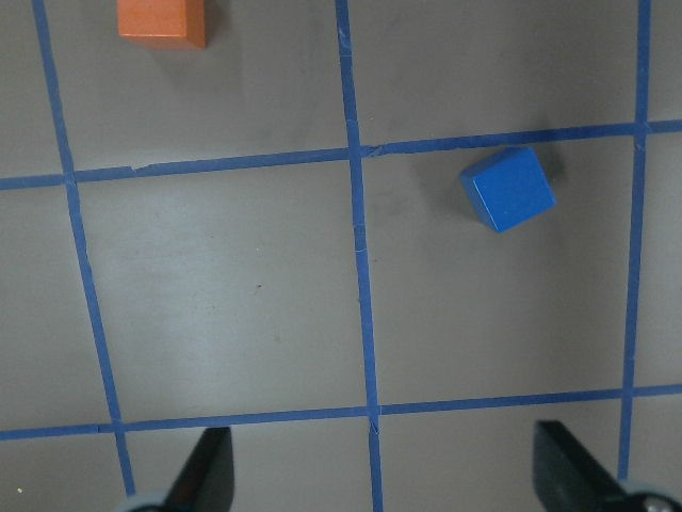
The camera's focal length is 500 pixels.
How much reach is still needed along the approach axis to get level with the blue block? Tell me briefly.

Approximately 0.220 meters.

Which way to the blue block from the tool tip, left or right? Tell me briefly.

Should be right.

